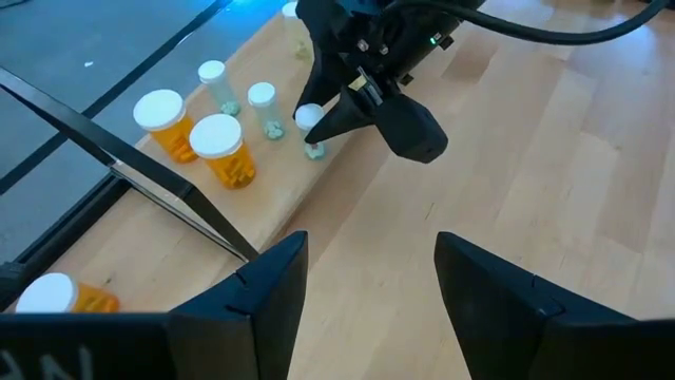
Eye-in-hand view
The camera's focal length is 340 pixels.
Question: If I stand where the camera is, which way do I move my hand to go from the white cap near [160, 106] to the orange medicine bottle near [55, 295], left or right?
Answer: Left.

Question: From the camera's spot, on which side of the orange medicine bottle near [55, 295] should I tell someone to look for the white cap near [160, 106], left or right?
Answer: Right.

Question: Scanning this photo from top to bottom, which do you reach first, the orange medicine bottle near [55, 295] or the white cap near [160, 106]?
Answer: The white cap.

